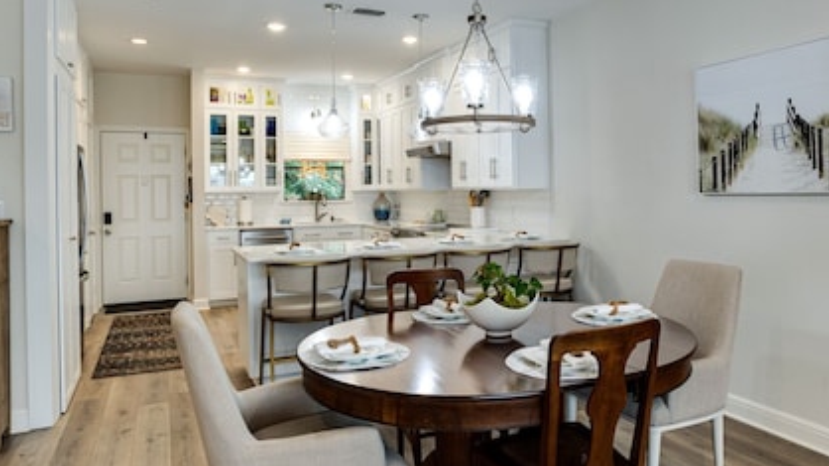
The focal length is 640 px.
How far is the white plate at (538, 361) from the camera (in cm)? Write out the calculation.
Edges: (505, 357), (598, 373)
Actual size ≈ 29.6 cm
Size in pixels = sqrt((598 - 505)^2 + (373 - 357)^2) = 94 px
Distance = focal length * actual size / size in pixels = 640 * 29.6 / 94 = 201.5 cm
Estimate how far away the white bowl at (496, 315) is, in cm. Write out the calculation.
Edges: (462, 307), (536, 309)
Actual size ≈ 27.1 cm
Size in pixels = sqrt((536 - 462)^2 + (309 - 307)^2) = 74 px
Distance = focal length * actual size / size in pixels = 640 * 27.1 / 74 = 234.4 cm
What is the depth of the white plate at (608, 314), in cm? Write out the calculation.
Edges: (571, 317), (655, 313)
Actual size ≈ 35.1 cm
Size in pixels = sqrt((655 - 571)^2 + (317 - 313)^2) = 84 px
Distance = focal length * actual size / size in pixels = 640 * 35.1 / 84 = 267.4 cm
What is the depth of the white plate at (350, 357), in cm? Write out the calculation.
Edges: (298, 354), (409, 350)
Actual size ≈ 37.0 cm
Size in pixels = sqrt((409 - 298)^2 + (354 - 350)^2) = 111 px
Distance = focal length * actual size / size in pixels = 640 * 37.0 / 111 = 213.3 cm
